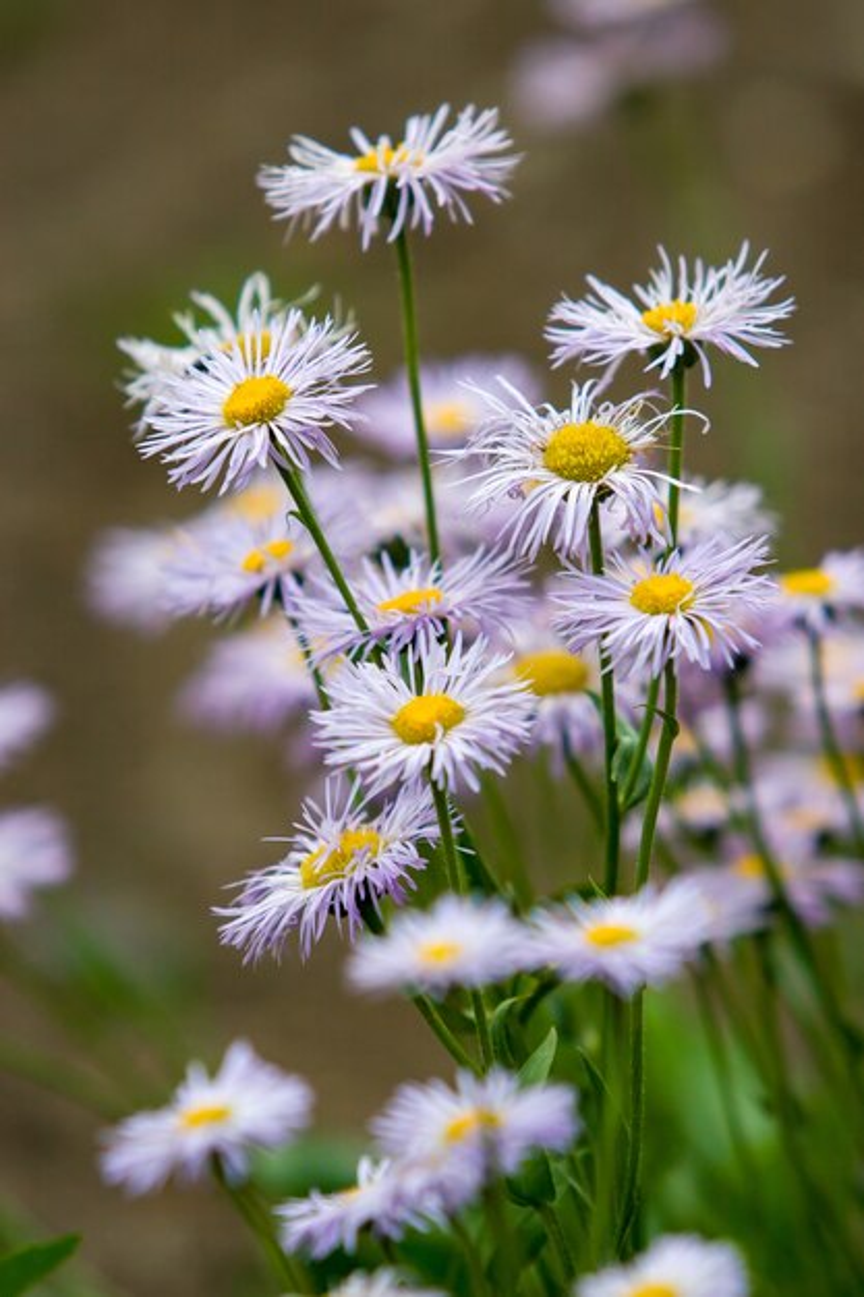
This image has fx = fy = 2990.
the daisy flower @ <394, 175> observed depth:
45.5 cm.
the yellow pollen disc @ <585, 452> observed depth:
41.7 cm.
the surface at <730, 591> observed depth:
40.8 cm.
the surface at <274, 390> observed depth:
42.3 cm.
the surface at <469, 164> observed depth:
46.0 cm.
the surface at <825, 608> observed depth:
52.0 cm.
